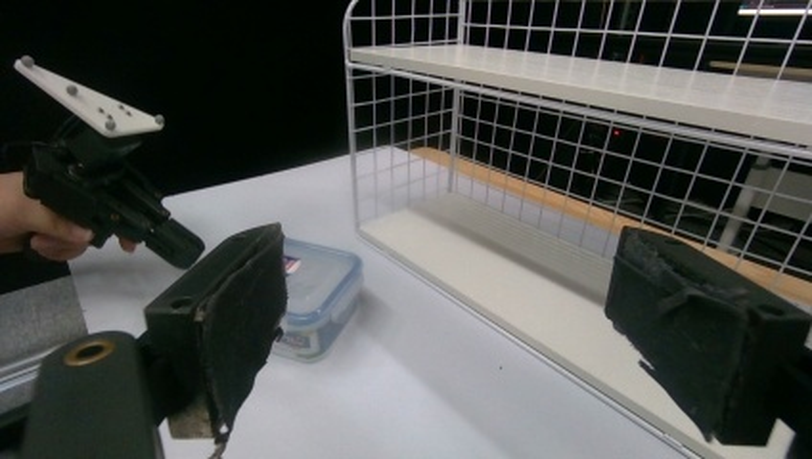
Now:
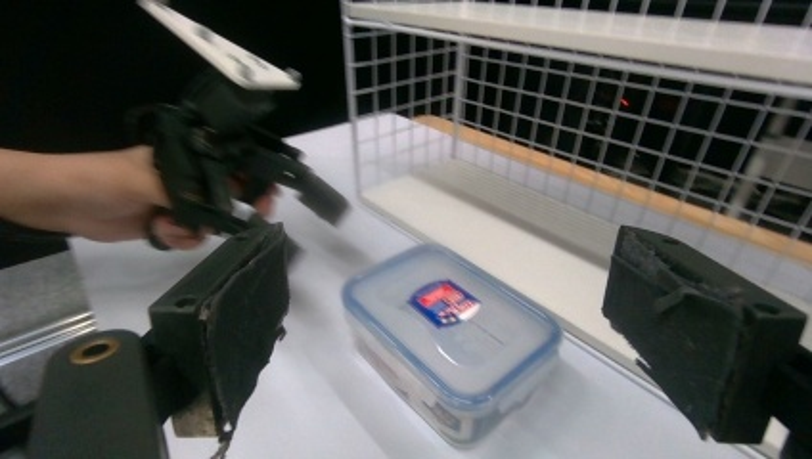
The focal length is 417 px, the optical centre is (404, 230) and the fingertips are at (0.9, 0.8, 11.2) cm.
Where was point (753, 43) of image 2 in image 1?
[727, 100]
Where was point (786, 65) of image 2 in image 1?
[757, 123]
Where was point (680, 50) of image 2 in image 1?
[661, 104]
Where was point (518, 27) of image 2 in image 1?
[509, 77]
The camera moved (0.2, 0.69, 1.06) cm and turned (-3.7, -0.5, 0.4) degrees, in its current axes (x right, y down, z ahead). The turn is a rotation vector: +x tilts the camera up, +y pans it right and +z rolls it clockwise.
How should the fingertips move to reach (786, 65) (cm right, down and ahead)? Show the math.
In image 1: (757, 123)
Lens distortion: small
With the camera's turn undone = (757, 123) rotated by (3.7, 0.5, -0.4) degrees = (769, 90)
Shift in y = 90 − 65 = 25 px
Pixels from centre = 90 − 230 = -140 px
Depth = (focal length × move down − pixels from centre × move ahead) ÷ shift = (417 × 0.69 − (-140) × 1.06) ÷ 25 = (287.73 − (-148.4)) ÷ 25 = 436.13 ÷ 25 = 17.4 cm
Right of the camera ≈ 16.1 cm
Down from the camera ≈ -6.9 cm
Offset = (right, down, depth) − fingertips = (16.1, -6.9, 17.4) − (0.9, 0.8, 11.2) = (15.2, -7.7, 6.2) cm
Between the fingers? no
